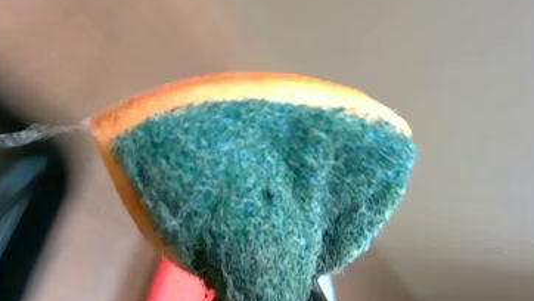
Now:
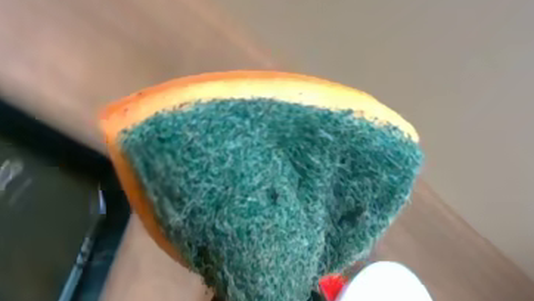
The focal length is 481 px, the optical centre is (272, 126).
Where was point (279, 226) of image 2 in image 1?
moved
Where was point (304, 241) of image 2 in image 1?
moved
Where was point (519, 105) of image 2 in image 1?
[425, 117]
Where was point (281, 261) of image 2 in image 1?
moved
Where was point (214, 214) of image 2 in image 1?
moved
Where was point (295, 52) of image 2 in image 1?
[229, 27]
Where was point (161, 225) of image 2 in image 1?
on the gripper
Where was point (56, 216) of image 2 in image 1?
out of view
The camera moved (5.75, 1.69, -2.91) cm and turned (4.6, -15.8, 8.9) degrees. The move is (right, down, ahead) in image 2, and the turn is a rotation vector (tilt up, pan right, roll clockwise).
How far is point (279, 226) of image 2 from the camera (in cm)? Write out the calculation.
Match in image 1: it moved, so can't triangulate
Depth ≈ 7.8 cm
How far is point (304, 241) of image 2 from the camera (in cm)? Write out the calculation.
Match in image 1: it moved, so can't triangulate
Depth ≈ 7.8 cm
